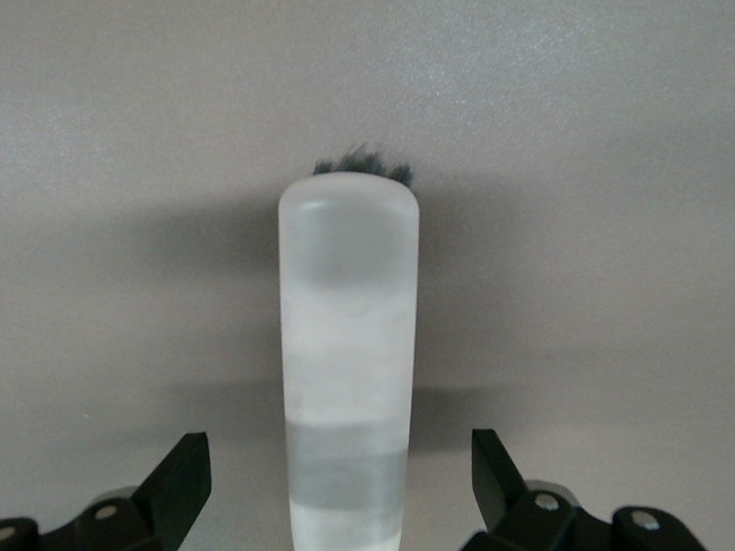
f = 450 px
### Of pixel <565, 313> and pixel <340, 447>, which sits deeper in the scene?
The more distant is pixel <565, 313>.

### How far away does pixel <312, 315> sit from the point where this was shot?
Roughly 13.5 cm.

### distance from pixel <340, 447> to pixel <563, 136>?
They're about 13.0 cm apart.

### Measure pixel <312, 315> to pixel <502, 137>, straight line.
~9.0 cm

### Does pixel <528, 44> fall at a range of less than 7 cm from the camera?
Nope.

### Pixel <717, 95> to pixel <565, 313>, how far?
Somewhere around 8.8 cm.

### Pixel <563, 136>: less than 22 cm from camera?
Yep.

